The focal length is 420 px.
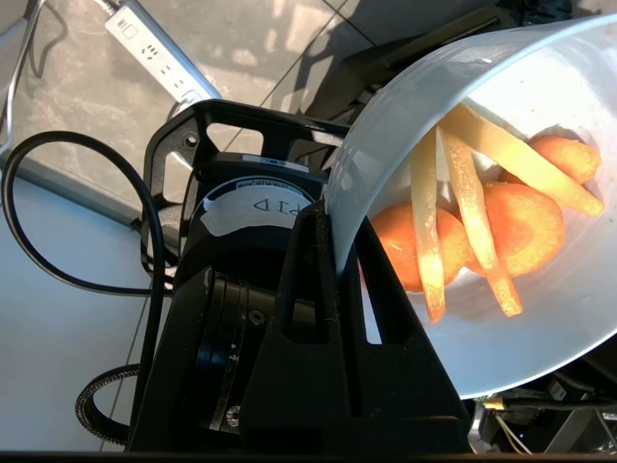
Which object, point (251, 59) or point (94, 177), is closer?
point (251, 59)

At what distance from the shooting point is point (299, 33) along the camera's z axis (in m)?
0.680

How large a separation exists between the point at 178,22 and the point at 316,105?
0.257 metres

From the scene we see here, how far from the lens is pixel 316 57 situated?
71.0 centimetres

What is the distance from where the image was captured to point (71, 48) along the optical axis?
0.704m

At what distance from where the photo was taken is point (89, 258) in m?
0.855

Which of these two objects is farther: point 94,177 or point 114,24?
point 94,177

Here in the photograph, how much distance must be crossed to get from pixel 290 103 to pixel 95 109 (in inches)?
14.78

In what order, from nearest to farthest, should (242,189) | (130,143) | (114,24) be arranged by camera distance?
(242,189)
(114,24)
(130,143)

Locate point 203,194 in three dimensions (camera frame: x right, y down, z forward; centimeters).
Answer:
(-6.3, -2.2, 25.0)

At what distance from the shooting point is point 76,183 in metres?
0.928

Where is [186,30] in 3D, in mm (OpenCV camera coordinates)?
(-199, -327, 679)

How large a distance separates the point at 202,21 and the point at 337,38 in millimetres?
217

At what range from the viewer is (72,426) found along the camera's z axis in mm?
676

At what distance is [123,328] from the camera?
82.0cm

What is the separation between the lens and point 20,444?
617mm

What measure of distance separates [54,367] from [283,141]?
670mm
